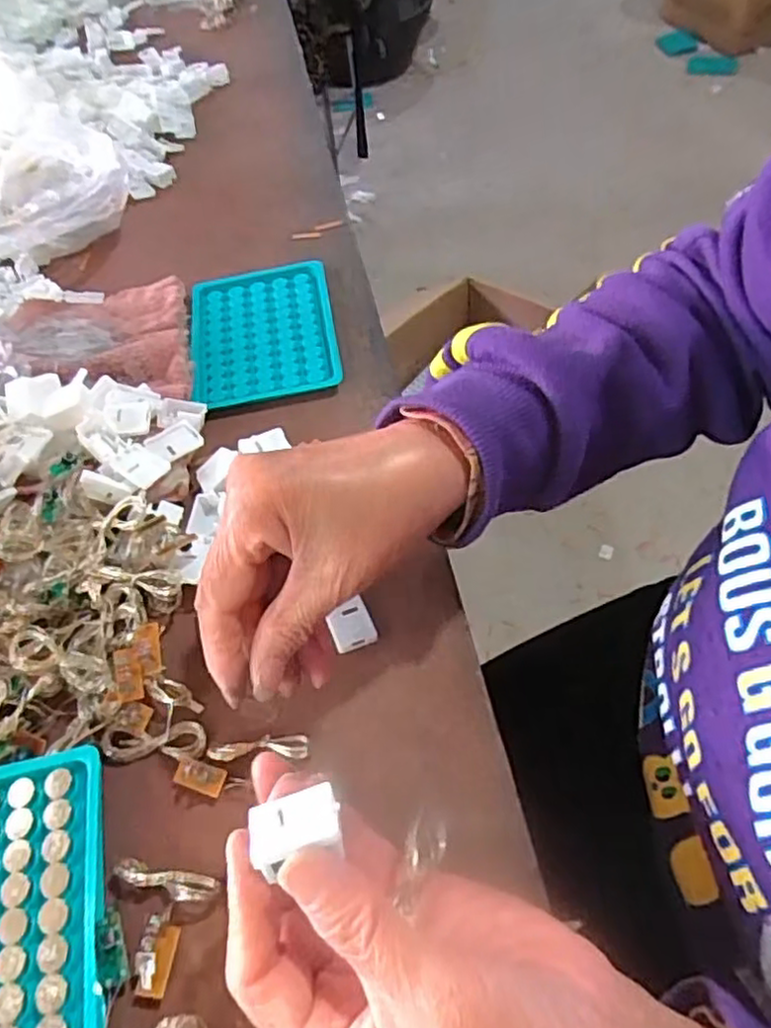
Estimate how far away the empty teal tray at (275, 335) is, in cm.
46.2
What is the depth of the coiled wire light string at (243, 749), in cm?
28.6
